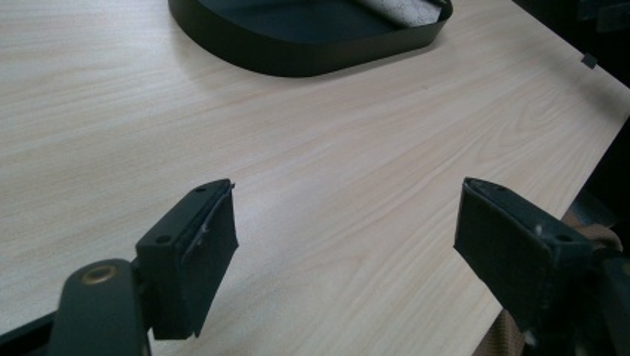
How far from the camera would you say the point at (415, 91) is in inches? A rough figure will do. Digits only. 11
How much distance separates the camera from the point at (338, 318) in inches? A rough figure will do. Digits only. 6
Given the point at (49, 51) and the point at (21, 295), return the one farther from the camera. point at (49, 51)
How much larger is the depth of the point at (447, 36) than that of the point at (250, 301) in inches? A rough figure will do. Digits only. 9
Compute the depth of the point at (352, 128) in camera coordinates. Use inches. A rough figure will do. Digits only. 9
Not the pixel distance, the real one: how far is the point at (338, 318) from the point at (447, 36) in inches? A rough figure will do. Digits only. 13
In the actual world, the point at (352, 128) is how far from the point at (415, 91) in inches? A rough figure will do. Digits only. 4
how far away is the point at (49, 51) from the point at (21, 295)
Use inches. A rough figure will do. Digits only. 5
